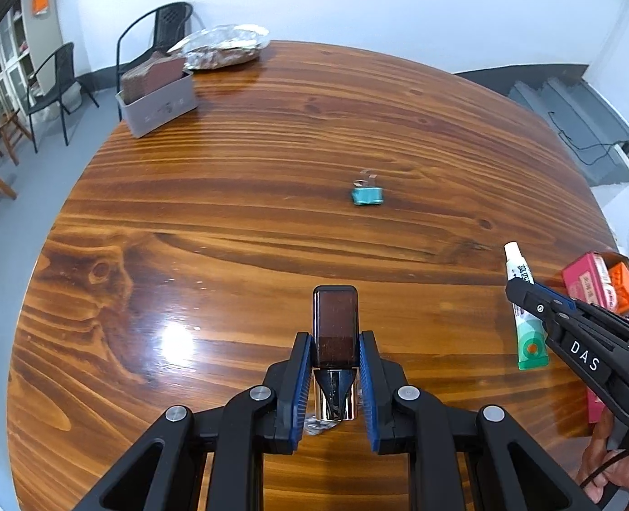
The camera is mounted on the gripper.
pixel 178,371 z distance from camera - 0.18 m
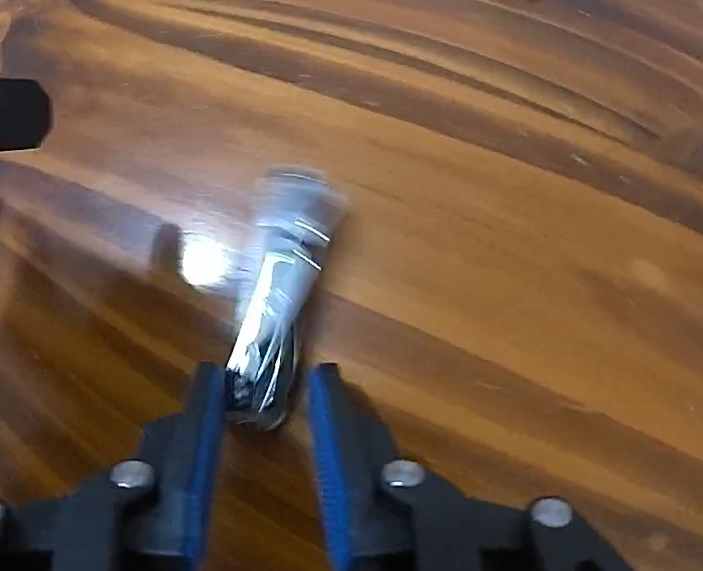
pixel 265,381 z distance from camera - 0.12 m
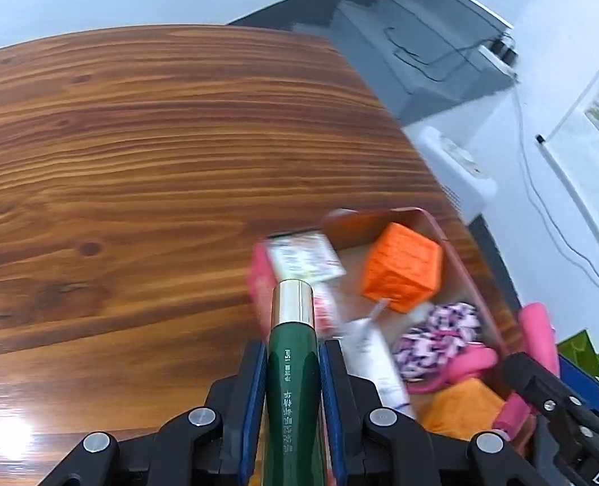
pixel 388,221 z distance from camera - 0.32 m
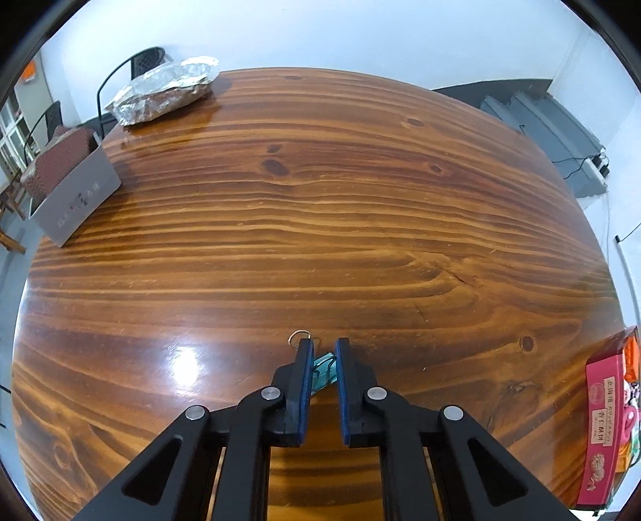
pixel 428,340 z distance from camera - 0.15 m
